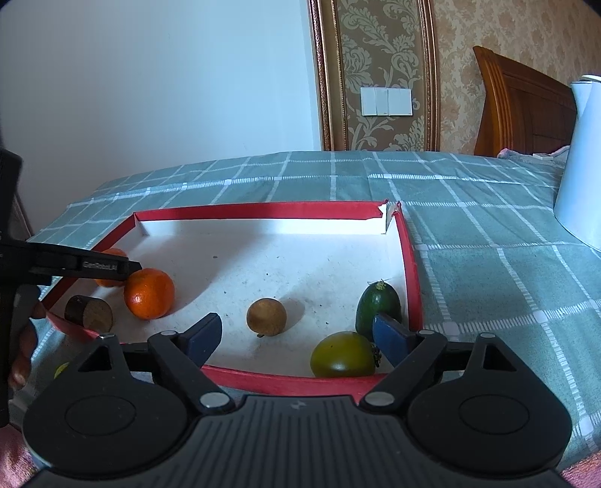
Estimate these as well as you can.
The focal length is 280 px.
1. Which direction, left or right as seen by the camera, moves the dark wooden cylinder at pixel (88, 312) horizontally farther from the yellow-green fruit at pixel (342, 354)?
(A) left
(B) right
A
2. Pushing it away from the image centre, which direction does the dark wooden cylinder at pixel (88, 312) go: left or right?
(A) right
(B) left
B
